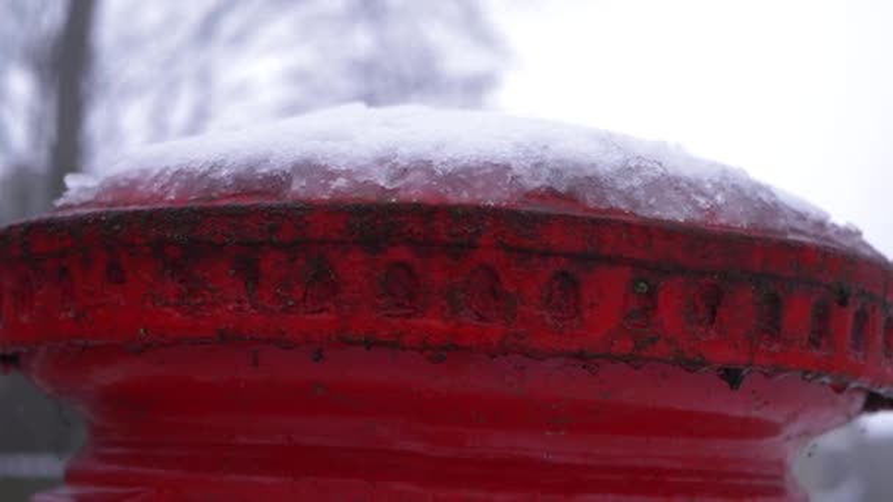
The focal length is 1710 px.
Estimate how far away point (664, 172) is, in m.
0.967
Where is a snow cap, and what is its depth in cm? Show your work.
Location: (457, 169)
Edges: (75, 175), (880, 257)
Apparent size = sqrt((880 - 75)^2 + (257 - 175)^2) = 809 px
Physical size: about 45.0 cm
Distance from the camera = focal length * physical size / apparent size = 1710 * 45.0 / 809 = 95.1 cm
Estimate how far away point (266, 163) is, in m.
0.938
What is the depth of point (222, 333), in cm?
89.3
